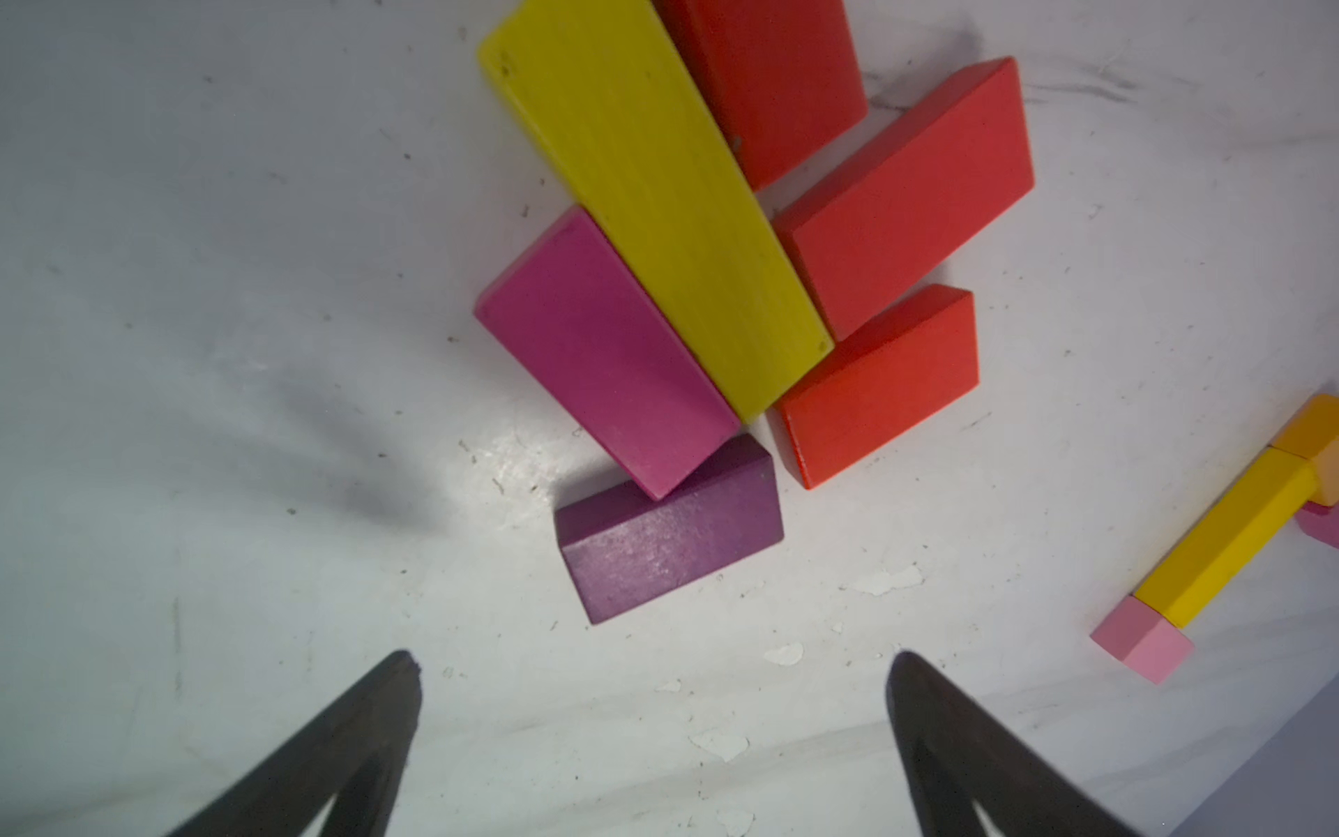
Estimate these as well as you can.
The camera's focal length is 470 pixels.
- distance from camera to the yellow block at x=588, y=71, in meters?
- 0.080 m
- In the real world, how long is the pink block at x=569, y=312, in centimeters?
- 6.0 cm
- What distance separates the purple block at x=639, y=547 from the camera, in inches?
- 4.8 in
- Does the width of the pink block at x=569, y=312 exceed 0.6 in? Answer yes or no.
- yes
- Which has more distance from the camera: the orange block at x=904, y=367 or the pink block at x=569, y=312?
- the orange block
